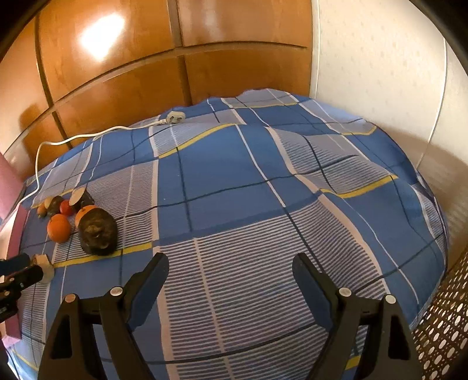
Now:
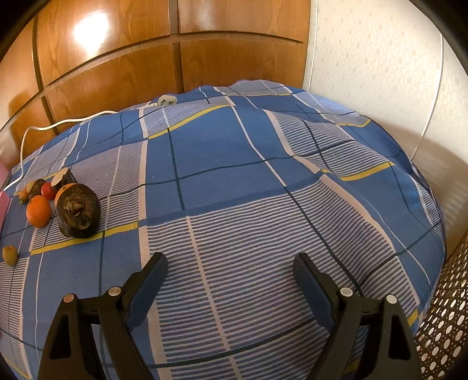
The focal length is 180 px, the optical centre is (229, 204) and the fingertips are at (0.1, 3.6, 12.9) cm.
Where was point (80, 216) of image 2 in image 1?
[100, 238]
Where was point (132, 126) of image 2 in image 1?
[143, 144]
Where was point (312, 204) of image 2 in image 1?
[308, 224]
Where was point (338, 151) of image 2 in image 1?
[339, 168]
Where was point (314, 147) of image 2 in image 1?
[315, 164]
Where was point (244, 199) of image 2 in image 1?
[246, 221]
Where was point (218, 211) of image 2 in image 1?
[222, 233]
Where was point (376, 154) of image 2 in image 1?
[378, 168]
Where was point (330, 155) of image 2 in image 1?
[331, 172]
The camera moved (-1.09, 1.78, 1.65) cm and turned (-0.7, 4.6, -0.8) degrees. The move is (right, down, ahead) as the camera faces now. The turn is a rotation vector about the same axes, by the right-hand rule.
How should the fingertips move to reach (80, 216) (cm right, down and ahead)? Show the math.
Match in image 1: (100, 238)
Lens distortion: too large to triangulate
Estimated depth ~ 10.7 cm
Right of the camera ~ -12.0 cm
Down from the camera ~ 1.0 cm
From the fingertips = (right, down, depth) - fingertips = (-12.0, 1.0, 10.7) - (0.1, 3.6, 12.9) = (-12.1, -2.6, -2.2) cm
Would closing now pinch that exact spot? no
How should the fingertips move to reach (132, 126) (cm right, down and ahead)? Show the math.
Match in image 1: (143, 144)
Lens distortion: too large to triangulate
Estimated depth ~ 23.3 cm
Right of the camera ~ -15.3 cm
Down from the camera ~ -12.2 cm
From the fingertips = (right, down, depth) - fingertips = (-15.3, -12.2, 23.3) - (0.1, 3.6, 12.9) = (-15.4, -15.8, 10.4) cm
Would closing now pinch that exact spot? no
